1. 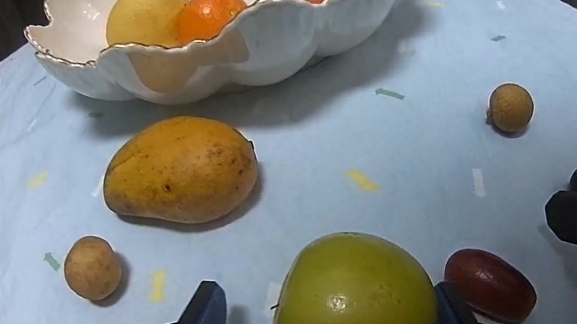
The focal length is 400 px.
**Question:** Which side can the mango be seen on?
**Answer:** left

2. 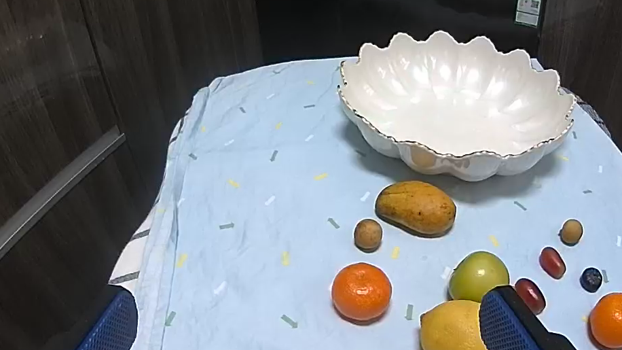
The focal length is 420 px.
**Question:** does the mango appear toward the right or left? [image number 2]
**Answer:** right

